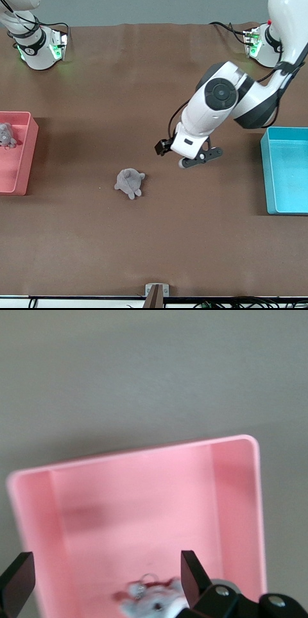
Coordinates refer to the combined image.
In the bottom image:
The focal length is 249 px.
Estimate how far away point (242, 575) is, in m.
0.296
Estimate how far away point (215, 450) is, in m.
0.312
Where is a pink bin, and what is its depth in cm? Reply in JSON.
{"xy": [33, 522], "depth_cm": 27.1}
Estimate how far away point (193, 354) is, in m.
0.308
